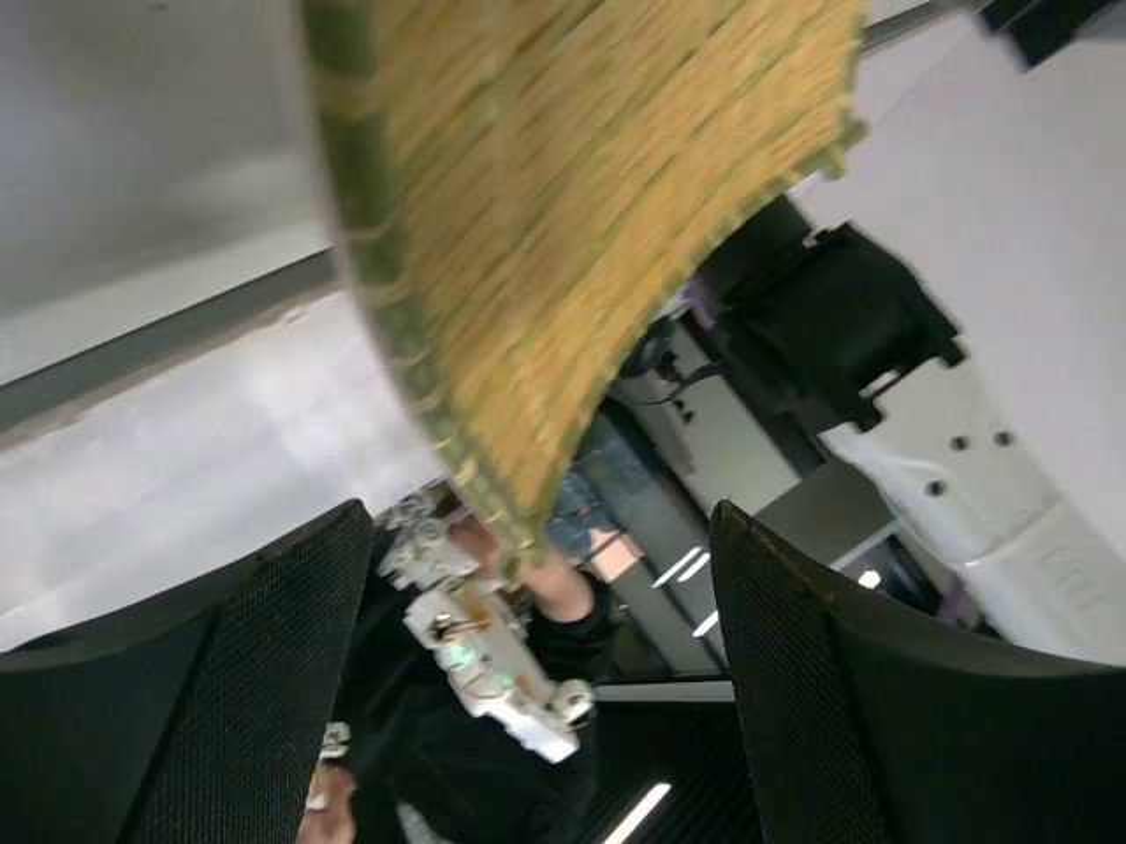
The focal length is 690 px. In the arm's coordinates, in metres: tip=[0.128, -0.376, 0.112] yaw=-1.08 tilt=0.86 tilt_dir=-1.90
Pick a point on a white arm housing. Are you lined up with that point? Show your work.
White arm housing: pixel (987, 477)
Where the gripper would land if lowered straight down: (273, 168)
Offset right in the picture ~ 0.155 m
Offset up in the picture ~ -0.147 m
Picture right, in the arm's axes = (cos(yaw), sin(yaw)) = (cos(-1.08), sin(-1.08)) = (0.471, -0.882)
Picture up, in the arm's axes = (-sin(yaw), cos(yaw)) = (0.882, 0.471)
Move = offset right * picture right + offset up * picture up = 0.155 * (0.471, -0.882) + (-0.147) * (0.882, 0.471) = (-0.057, -0.206) m
New position = tip + move = (0.128, -0.376) + (-0.057, -0.206) = (0.071, -0.582) m
Length of the move = sqrt((-0.057)**2 + (-0.206)**2) = 0.214 m
Lined up (within 0.02 m)? 0.214 >= 0.02, so no
